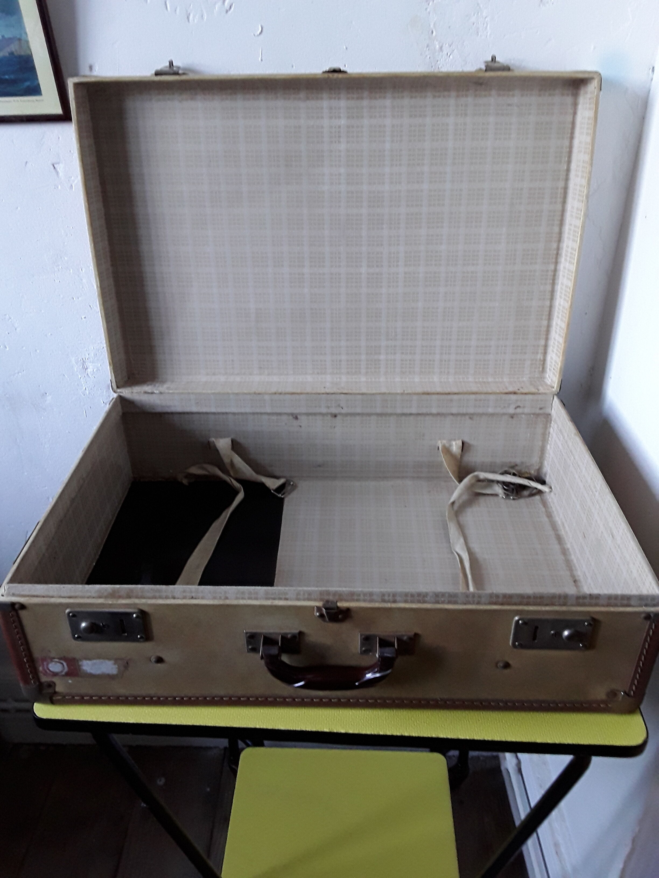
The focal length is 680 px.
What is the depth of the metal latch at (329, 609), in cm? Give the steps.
Edge pixels: (314, 611), (349, 611)
True size ~ 3.2 cm
Apparent size = 349 - 314 = 35 px
Distance from the camera = focal length * true size / apparent size = 680 * 3.2 / 35 = 62.2 cm
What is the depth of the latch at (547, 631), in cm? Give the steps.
Edge pixels: (511, 633), (593, 634)
True size ~ 7.3 cm
Apparent size = sqrt((593 - 511)**2 + (634 - 633)**2) = 82 px
Distance from the camera = focal length * true size / apparent size = 680 * 7.3 / 82 = 60.5 cm
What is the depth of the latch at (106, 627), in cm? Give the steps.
Edge pixels: (69, 625), (145, 625)
True size ~ 7.0 cm
Apparent size = 145 - 69 = 76 px
Distance from the camera = focal length * true size / apparent size = 680 * 7.0 / 76 = 62.6 cm
